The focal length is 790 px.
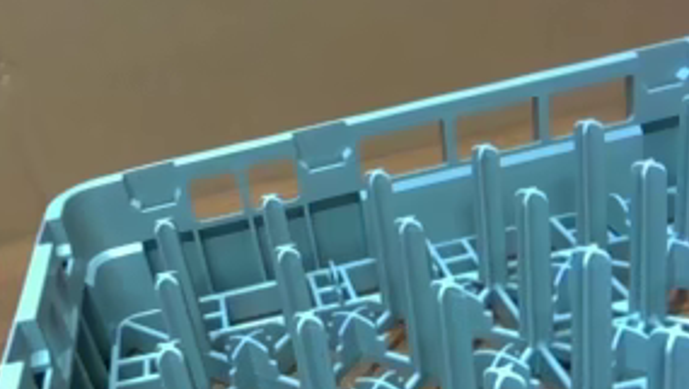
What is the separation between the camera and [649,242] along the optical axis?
37.2 cm

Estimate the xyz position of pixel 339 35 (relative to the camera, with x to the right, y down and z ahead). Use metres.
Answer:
(-0.006, -0.119, 0.596)

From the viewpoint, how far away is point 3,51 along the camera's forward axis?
0.551 metres

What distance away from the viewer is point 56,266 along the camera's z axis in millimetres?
351

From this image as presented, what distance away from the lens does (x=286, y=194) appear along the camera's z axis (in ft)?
1.608

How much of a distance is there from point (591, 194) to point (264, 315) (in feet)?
0.603

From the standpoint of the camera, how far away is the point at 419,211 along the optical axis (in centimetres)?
44.7

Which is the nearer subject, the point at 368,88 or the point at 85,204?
the point at 85,204

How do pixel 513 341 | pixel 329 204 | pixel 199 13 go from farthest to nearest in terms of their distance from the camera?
1. pixel 199 13
2. pixel 329 204
3. pixel 513 341

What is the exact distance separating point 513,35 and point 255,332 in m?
0.331

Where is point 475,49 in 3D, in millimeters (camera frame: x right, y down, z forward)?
(95, -109, 621)

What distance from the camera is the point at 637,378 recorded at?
1.137ft

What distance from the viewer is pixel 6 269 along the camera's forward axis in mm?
565

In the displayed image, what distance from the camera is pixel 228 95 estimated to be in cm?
59.8

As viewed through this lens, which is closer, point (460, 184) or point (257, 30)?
point (460, 184)

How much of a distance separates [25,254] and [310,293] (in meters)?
0.269

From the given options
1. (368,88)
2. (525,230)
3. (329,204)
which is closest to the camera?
(525,230)

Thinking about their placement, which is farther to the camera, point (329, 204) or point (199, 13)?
point (199, 13)

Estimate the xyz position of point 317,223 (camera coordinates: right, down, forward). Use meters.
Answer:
(-0.016, 0.017, 0.446)

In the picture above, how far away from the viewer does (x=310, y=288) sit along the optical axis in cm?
44.8

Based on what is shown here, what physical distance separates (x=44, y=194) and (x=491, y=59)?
0.365 m

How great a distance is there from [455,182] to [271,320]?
4.91 inches

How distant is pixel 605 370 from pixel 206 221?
0.704ft
